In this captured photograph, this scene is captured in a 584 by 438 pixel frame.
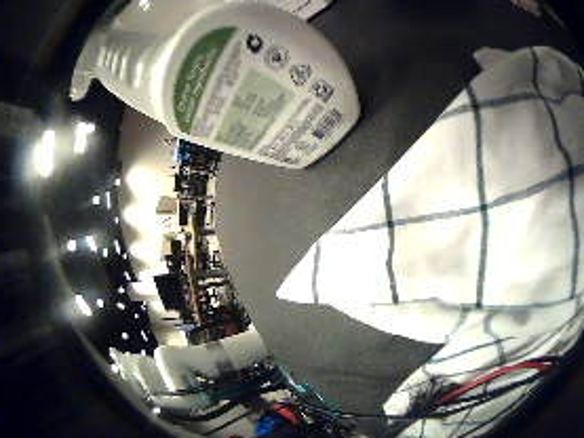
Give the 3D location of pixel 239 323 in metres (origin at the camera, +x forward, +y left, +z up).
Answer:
(2.383, 0.925, -1.706)

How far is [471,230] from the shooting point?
0.045 metres

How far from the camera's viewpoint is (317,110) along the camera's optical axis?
8.6 centimetres

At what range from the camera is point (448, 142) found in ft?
0.154

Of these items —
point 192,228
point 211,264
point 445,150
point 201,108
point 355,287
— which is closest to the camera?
point 445,150

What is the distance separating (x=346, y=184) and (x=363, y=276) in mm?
71

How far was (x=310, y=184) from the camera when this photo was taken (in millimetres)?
150

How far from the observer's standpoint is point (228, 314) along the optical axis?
2473mm

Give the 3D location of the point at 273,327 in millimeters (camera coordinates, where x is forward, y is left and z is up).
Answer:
(218, 35, -161)

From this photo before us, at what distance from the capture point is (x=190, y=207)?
3.690 metres

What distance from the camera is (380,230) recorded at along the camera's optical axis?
0.087 m

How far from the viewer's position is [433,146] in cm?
5.4

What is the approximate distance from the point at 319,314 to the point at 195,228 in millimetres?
2528

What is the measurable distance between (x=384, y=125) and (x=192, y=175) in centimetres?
481.3

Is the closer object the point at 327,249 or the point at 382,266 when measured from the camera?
the point at 382,266

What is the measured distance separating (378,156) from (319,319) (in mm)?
156

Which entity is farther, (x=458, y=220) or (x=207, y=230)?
(x=207, y=230)

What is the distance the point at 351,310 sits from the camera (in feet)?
0.368

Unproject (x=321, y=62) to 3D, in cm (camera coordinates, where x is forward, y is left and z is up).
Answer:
(5.9, -1.1, 8.4)

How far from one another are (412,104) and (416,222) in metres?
0.084

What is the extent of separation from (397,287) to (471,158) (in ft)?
0.273

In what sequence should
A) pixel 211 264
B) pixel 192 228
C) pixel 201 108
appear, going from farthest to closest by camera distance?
pixel 211 264
pixel 192 228
pixel 201 108

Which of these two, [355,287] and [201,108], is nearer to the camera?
[201,108]
